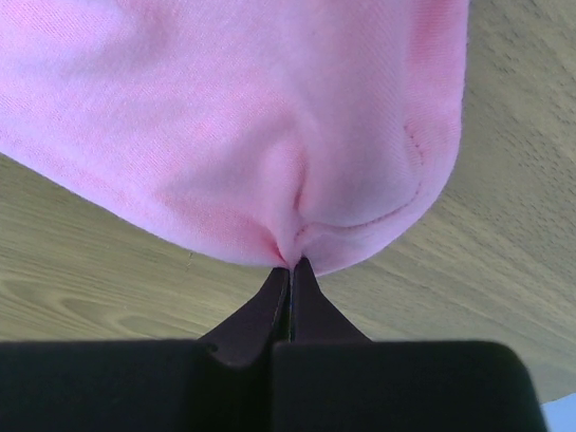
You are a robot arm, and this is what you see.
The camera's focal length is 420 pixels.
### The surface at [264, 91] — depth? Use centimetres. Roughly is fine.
Its depth is about 10 centimetres.

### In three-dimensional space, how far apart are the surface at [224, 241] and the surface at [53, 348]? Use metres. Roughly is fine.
Straight line: 0.09 metres.

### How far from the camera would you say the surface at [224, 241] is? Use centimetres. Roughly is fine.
About 13 centimetres from the camera.

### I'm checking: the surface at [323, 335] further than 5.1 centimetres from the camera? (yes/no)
Yes.

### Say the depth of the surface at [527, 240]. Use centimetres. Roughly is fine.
It's roughly 14 centimetres from the lens.

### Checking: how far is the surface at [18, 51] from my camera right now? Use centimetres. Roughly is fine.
Somewhere near 9 centimetres.

